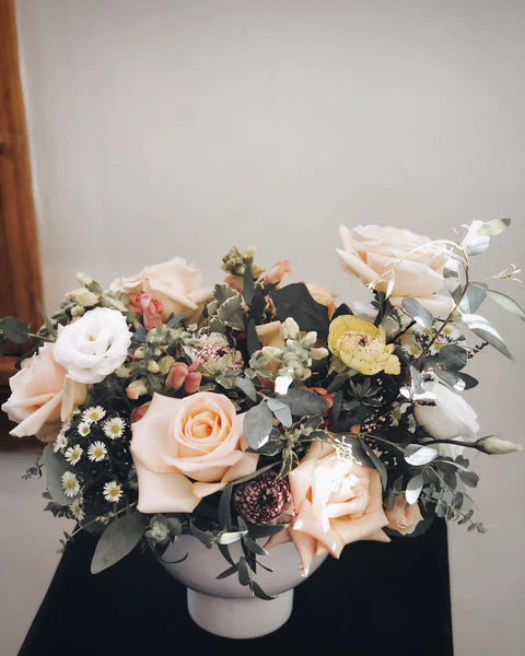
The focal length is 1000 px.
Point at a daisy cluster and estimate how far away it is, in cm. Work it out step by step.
Pixel: (95, 461)
Edges: (92, 406), (97, 516)
Span in the image = sqrt((97 - 92)**2 + (516 - 406)**2) = 110 px
Physical span ~ 9.3 cm
Depth = focal length * physical span / span in the image = 1000 * 9.3 / 110 = 84.5 cm
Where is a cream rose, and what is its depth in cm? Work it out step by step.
Pixel: (333, 505)
Edges: (305, 574), (350, 460)
Span in the image = sqrt((350 - 305)**2 + (574 - 460)**2) = 123 px
Physical span ~ 9.9 cm
Depth = focal length * physical span / span in the image = 1000 * 9.9 / 123 = 80.5 cm
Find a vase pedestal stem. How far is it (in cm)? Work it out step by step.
Pixel: (240, 613)
Edges: (189, 612), (289, 615)
Span in the image = sqrt((289 - 189)**2 + (615 - 612)**2) = 100 px
Physical span ~ 9.4 cm
Depth = focal length * physical span / span in the image = 1000 * 9.4 / 100 = 94.0 cm
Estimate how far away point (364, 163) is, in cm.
117.3
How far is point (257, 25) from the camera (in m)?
1.151
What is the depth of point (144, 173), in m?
1.223
